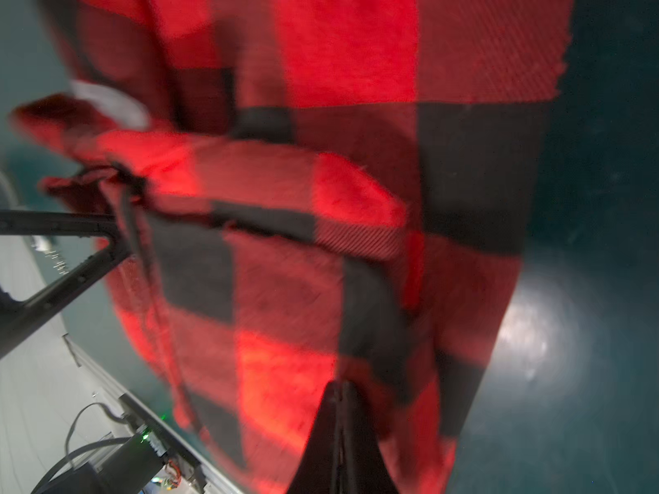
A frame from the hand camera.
Prompt: Does the camera see the spot at <77, 288> from a shorter distance than the spot at <280, 65>?
Response: No

Prompt: Can you tell how far the spot at <444, 156> is from the camera in meters? Reply in plain English.
Response: Approximately 0.082 m.

Prompt: Guess how far the spot at <124, 140> is from the lens. Report lengths in meters. Reply in plain English.
Response: It's about 0.110 m away.

Prompt: how far away is the spot at <442, 151> from the camera in this shot
Report lengths in meters. Reply in plain English.
Response: Approximately 0.081 m.

Prompt: Please give distance of the spot at <519, 118> from the spot at <124, 140>. Report lengths in meters. Reply in plain English.
Response: Around 0.137 m, point to point.

Prompt: Need depth of the spot at <519, 118> from the camera. Report lengths in meters. Reply in plain English.
Response: Approximately 0.073 m.

Prompt: Please report the distance between the lens and the spot at <585, 313>. Report lengths in meters. Reply in plain English.
Response: Approximately 0.087 m.

